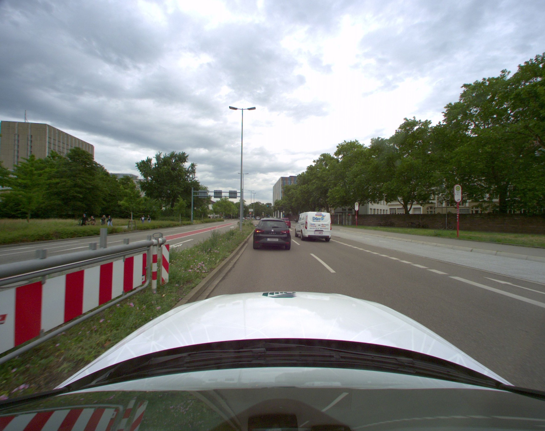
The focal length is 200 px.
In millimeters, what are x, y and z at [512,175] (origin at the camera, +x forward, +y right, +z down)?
(25672, 29712, -4810)

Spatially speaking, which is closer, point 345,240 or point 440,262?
point 440,262

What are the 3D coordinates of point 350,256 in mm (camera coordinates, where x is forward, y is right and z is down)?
(7975, 2899, 1621)

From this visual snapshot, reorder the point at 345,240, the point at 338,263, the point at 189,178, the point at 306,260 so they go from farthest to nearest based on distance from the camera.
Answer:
1. the point at 189,178
2. the point at 345,240
3. the point at 306,260
4. the point at 338,263

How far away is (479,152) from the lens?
22316mm

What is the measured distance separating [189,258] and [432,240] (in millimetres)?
13953

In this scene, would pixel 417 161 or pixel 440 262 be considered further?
pixel 417 161

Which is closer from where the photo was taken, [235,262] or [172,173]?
[235,262]

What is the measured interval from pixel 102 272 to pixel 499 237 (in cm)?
1960

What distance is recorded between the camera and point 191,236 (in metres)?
17.6

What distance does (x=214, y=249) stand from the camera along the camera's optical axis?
7159mm

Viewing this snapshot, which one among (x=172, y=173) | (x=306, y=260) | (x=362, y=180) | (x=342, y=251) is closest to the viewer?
(x=306, y=260)

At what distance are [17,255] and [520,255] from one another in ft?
68.8

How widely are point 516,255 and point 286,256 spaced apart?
352 inches

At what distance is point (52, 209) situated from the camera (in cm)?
3195

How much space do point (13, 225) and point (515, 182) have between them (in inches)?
1992

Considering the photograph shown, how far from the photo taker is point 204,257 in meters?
6.13

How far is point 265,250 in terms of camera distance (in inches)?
352

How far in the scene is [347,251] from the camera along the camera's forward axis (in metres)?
9.43

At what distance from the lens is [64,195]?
2735 centimetres

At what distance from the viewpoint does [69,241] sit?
1475 cm

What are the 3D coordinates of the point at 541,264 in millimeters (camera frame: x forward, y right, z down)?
(6828, 8888, 1640)

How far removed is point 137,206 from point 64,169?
14353mm
